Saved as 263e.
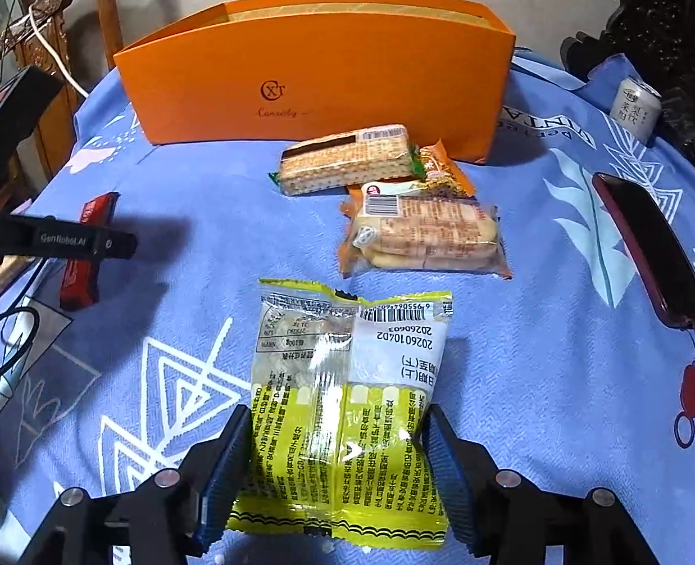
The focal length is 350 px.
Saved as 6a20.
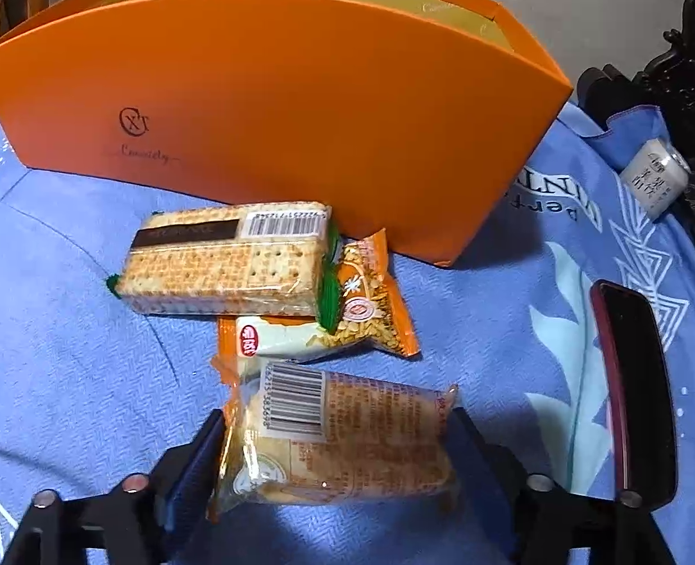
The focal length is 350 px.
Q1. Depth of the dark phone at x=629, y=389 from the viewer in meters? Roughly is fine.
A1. approx. 0.15 metres

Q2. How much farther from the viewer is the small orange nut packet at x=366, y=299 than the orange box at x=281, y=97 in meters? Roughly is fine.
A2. approx. 0.03 metres

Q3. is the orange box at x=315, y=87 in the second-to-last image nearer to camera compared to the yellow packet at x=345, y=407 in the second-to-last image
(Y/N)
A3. N

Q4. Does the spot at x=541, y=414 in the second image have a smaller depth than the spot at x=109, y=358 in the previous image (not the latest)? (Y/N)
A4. Y

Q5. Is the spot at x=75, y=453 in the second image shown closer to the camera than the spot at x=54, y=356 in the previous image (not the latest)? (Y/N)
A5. Y

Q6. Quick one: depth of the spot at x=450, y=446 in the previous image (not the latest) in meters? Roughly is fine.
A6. approx. 0.08 metres

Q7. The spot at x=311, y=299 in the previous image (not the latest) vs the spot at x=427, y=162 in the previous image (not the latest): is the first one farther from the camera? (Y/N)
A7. N

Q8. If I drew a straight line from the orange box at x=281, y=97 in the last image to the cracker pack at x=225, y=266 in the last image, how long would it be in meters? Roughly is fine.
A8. approx. 0.07 metres

